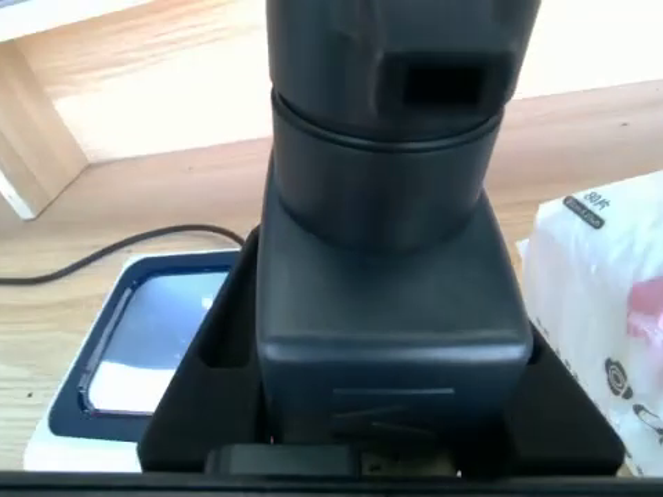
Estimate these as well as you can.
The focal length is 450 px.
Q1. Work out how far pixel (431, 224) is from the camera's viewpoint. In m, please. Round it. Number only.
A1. 0.07

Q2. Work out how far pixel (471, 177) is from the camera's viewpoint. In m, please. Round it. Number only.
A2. 0.07

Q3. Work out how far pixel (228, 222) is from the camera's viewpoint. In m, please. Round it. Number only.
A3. 0.40

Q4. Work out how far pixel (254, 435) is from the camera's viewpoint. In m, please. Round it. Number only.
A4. 0.07

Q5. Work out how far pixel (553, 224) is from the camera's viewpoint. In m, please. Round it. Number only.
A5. 0.19

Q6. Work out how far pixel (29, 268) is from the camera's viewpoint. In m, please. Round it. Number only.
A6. 0.41

